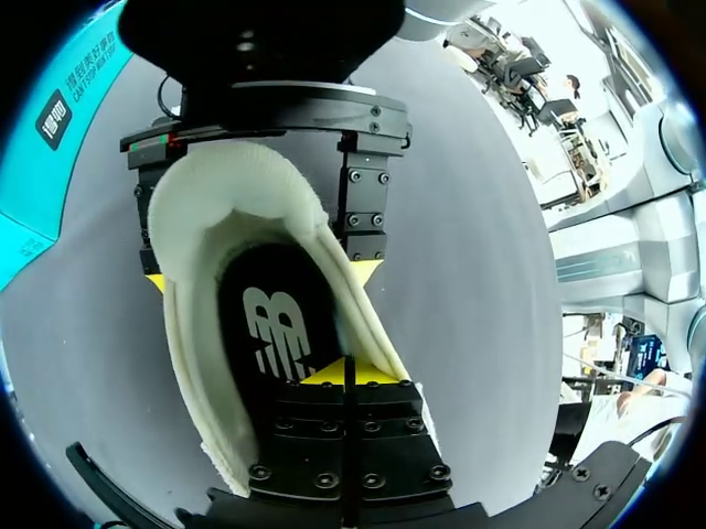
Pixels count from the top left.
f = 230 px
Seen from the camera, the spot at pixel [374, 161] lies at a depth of 9.7 centimeters.
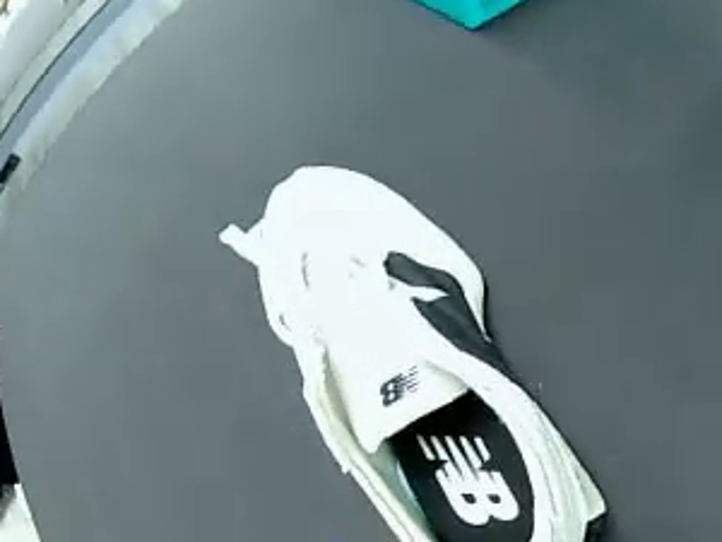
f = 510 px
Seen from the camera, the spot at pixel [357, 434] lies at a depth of 21.7 centimeters.
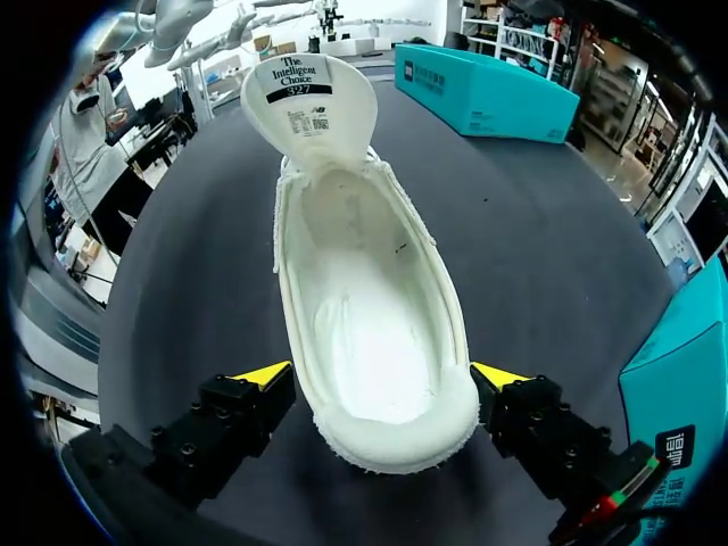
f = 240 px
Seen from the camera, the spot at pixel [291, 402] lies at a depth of 10.3 centimeters.
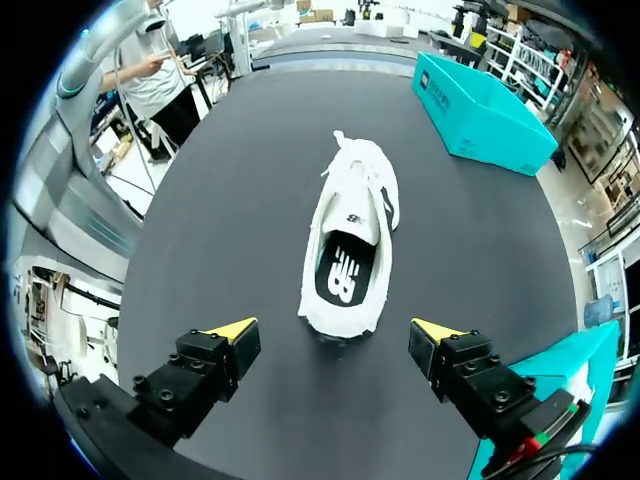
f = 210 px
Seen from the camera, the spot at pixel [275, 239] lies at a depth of 28.9 centimeters.
